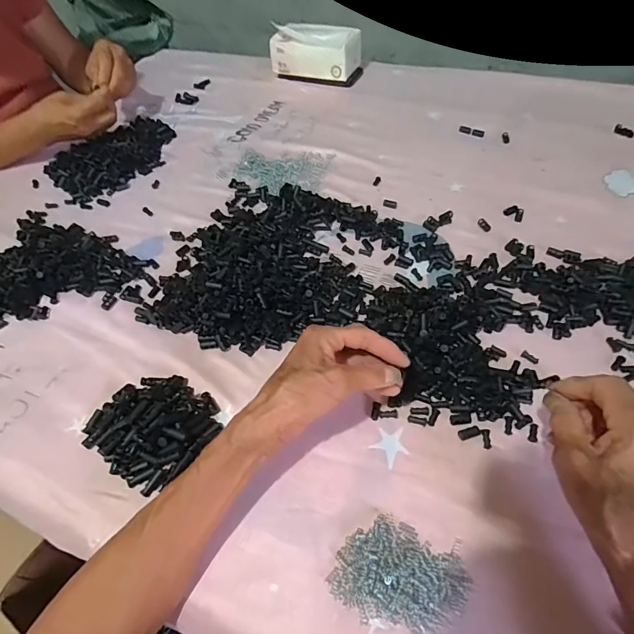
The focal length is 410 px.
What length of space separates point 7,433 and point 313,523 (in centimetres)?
30.3

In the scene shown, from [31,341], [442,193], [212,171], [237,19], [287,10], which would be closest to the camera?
[31,341]

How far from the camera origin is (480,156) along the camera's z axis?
62.8cm

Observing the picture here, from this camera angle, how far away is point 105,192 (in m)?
0.631

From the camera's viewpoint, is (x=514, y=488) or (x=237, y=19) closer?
(x=514, y=488)

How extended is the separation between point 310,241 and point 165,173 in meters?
0.301

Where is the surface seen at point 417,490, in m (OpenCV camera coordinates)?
(0.085, 0.148, 0.344)

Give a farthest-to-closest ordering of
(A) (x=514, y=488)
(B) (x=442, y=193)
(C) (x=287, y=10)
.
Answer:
1. (C) (x=287, y=10)
2. (B) (x=442, y=193)
3. (A) (x=514, y=488)

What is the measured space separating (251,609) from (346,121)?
0.709 metres

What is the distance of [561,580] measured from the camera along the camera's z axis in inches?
11.56

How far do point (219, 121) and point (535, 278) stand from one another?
0.612 meters

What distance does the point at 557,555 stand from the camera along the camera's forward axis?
0.303 metres

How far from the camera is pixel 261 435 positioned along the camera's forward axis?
0.294m

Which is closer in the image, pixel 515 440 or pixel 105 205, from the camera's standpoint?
pixel 515 440

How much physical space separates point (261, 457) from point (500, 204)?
466mm

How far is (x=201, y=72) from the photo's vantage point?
2.941ft

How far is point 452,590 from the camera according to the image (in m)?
0.295

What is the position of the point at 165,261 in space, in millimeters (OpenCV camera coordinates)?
(-196, -72, 525)

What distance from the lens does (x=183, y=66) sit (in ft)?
2.961

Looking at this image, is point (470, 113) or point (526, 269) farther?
point (470, 113)

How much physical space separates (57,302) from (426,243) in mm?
460

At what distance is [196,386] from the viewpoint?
1.350ft

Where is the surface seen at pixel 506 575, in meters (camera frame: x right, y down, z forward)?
(0.141, 0.192, 0.301)
